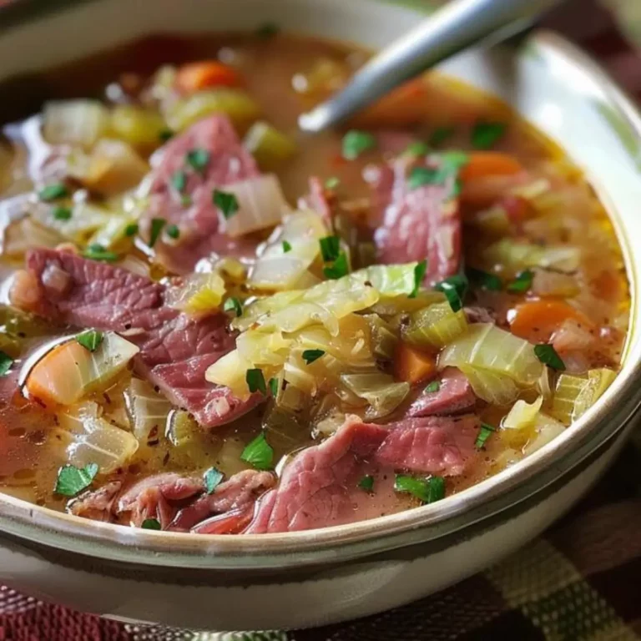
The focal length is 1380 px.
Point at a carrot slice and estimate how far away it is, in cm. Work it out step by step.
Pixel: (543, 319)
Edge pixels: (510, 322), (587, 316)
Apparent size = sqrt((587 - 510)**2 + (322 - 316)**2) = 77 px
True size ~ 2.0 cm
Depth = focal length * true size / apparent size = 1380 * 2.0 / 77 = 35.8 cm
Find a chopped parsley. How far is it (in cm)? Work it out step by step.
Pixel: (421, 487)
Edge pixels: (394, 482), (444, 492)
Apparent size = sqrt((444 - 394)**2 + (492 - 482)**2) = 51 px
True size ~ 1.2 cm
Depth = focal length * true size / apparent size = 1380 * 1.2 / 51 = 32.5 cm
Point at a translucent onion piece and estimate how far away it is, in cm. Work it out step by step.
Pixel: (493, 354)
Edge pixels: (450, 344), (542, 365)
Apparent size = sqrt((542 - 450)**2 + (365 - 344)**2) = 94 px
True size ~ 2.3 cm
Depth = focal length * true size / apparent size = 1380 * 2.3 / 94 = 33.8 cm
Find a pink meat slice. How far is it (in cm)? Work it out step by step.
Pixel: (138, 325)
Edge pixels: (28, 254), (254, 405)
Apparent size = sqrt((254 - 28)**2 + (405 - 254)**2) = 272 px
True size ~ 6.9 cm
Depth = focal length * true size / apparent size = 1380 * 6.9 / 272 = 35.0 cm
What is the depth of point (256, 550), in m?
0.281
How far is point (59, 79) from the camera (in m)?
0.445
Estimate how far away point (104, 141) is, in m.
0.411
